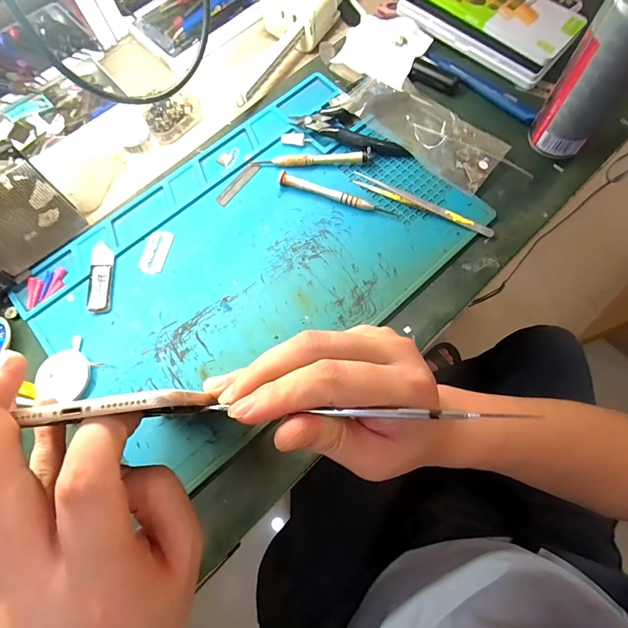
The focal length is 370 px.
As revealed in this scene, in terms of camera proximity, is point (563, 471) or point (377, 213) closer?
point (563, 471)

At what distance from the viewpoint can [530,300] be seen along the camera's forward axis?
4.680 ft

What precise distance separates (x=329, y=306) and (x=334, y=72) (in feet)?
0.90

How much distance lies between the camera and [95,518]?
12.8 cm

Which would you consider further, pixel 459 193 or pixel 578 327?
pixel 578 327

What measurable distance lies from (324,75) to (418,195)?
0.18m

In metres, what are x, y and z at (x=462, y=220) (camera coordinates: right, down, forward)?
(0.133, -0.083, 0.333)

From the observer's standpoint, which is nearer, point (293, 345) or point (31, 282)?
point (293, 345)

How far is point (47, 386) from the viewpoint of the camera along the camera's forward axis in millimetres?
297

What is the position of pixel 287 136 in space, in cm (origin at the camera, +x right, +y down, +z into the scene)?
(-2.7, -17.8, 37.4)

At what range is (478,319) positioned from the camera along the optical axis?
962 mm

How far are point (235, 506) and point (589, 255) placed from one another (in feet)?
4.19

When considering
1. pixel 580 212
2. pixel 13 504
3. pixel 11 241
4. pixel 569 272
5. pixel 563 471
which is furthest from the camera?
pixel 569 272

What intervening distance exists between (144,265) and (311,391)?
0.25m

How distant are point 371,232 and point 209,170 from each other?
17.3 centimetres

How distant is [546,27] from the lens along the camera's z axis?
0.38 meters

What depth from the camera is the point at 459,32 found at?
0.39m

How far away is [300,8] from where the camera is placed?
394 mm

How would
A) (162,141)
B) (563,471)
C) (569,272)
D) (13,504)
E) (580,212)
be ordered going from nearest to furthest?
(13,504)
(563,471)
(162,141)
(580,212)
(569,272)

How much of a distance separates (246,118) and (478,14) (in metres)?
0.26

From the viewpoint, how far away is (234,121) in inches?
15.27

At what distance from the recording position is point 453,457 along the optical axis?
23.2cm

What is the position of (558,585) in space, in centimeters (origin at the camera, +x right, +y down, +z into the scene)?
(21.2, 23.6, 32.2)
